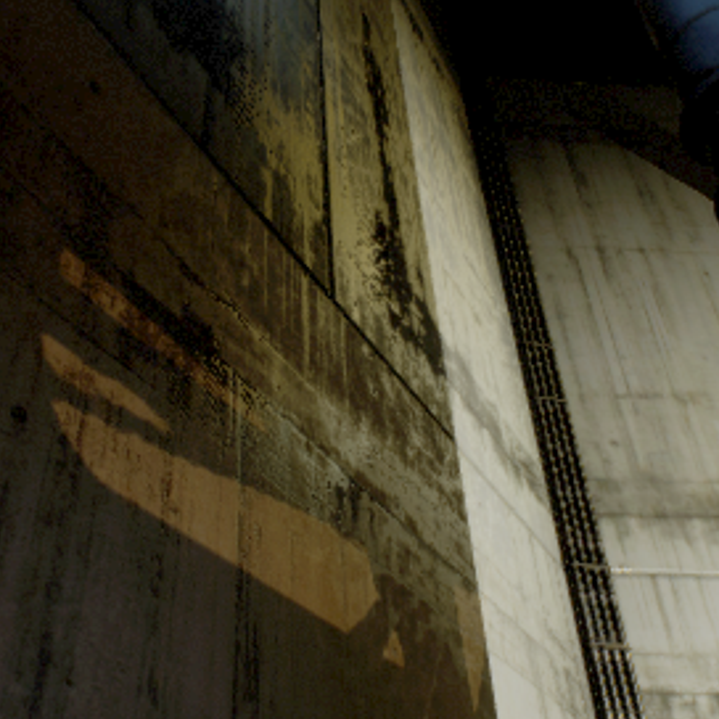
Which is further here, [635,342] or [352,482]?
[635,342]

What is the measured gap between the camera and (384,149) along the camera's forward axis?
217 inches

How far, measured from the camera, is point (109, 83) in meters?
2.54

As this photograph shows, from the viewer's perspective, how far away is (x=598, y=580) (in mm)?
6317

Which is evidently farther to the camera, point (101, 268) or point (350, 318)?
point (350, 318)

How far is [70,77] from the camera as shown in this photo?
235cm

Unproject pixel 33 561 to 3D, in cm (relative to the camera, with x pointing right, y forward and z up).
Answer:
(-67, 169, -41)

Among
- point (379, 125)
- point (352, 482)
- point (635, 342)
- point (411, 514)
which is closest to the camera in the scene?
point (352, 482)

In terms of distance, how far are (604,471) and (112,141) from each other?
17.9ft

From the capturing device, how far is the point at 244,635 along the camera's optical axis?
2316mm

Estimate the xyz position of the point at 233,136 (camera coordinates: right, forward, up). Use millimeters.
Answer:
(-511, 3305, 897)

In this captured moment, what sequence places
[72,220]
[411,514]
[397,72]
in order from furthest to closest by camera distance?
[397,72] > [411,514] > [72,220]

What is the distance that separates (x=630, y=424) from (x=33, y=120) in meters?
6.10

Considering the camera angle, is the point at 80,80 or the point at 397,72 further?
the point at 397,72

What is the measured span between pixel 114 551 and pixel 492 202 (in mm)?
7127

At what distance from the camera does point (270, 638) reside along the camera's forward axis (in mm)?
2437

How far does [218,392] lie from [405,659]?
137 centimetres

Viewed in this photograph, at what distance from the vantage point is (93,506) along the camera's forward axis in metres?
1.91

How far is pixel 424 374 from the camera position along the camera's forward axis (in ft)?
15.4

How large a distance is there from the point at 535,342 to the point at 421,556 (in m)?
4.10

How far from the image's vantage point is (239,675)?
2.24 m

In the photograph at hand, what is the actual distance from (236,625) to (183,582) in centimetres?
25

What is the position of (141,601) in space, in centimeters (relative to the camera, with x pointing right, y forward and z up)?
(-52, 196, -56)
